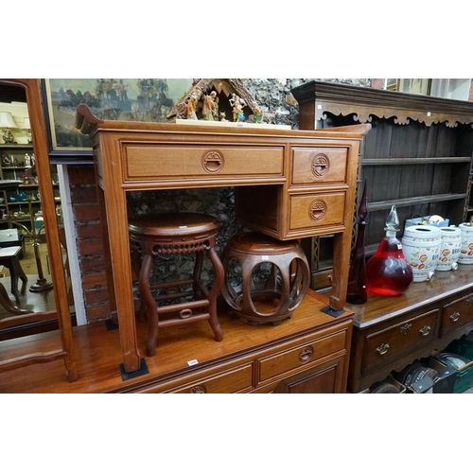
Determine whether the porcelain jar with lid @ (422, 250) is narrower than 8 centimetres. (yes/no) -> no
